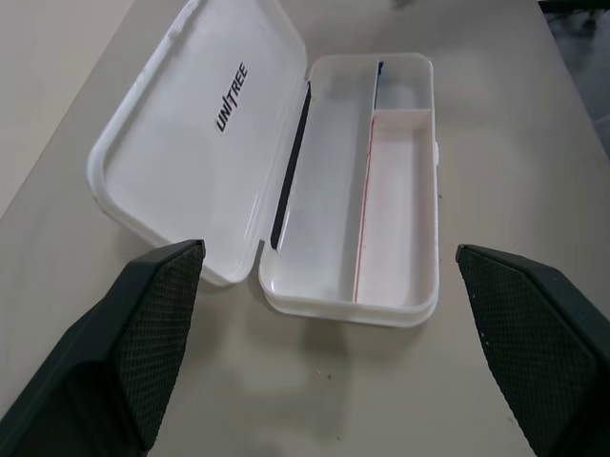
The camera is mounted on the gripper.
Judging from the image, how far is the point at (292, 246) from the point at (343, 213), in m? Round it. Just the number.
0.03
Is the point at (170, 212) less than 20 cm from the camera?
Yes.
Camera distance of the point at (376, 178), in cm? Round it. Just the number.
22
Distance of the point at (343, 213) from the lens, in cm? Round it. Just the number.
21
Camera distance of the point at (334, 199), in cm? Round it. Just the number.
22
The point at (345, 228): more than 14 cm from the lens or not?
Yes.
